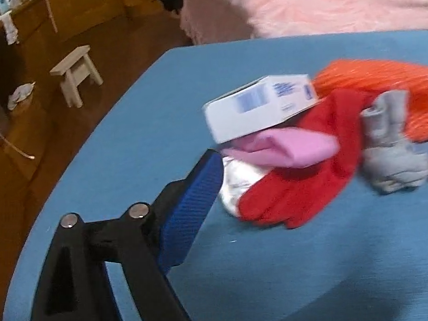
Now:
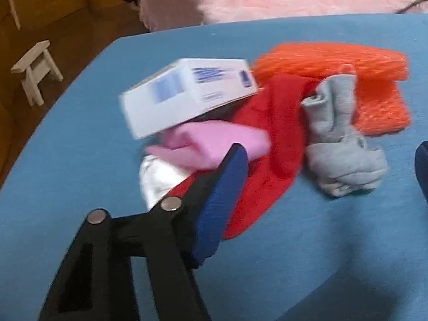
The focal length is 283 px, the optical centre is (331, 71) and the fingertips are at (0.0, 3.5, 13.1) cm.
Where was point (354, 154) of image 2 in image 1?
[405, 157]
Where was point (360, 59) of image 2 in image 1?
[408, 75]
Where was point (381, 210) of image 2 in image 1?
[423, 205]
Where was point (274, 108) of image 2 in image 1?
[336, 117]
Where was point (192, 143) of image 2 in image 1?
[275, 146]
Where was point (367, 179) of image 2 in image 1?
[414, 178]
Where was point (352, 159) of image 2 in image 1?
[403, 160]
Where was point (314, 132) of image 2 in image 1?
[371, 138]
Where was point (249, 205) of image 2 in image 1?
[313, 199]
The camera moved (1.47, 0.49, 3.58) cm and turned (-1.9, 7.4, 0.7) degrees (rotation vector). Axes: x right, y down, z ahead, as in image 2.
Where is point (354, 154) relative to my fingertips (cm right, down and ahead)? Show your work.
Same point in image 1: (405, 157)
Lens distortion: too large to triangulate
Estimated depth ≈ 17.0 cm
Right of the camera ≈ 1.5 cm
Down from the camera ≈ 5.2 cm
Offset = (right, down, depth) − fingertips = (1.5, 5.2, 17.0) − (0.0, 3.5, 13.1) = (1.5, 1.7, 3.9) cm
Between the fingers? no
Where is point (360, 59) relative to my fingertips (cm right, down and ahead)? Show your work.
Same point in image 1: (408, 75)
Lens distortion: too large to triangulate
Estimated depth ≈ 23.2 cm
Right of the camera = (x − centre x) × depth ÷ focal length = (360 − 331) × 23.2 ÷ 283 = 2.4 cm
Down from the camera = (y − centre y) × depth ÷ focal length = (59 − 71) × 23.2 ÷ 283 = -1.0 cm
Offset = (right, down, depth) − fingertips = (2.4, -1.0, 23.2) − (0.0, 3.5, 13.1) = (2.4, -4.5, 10.1) cm
Between the fingers? no
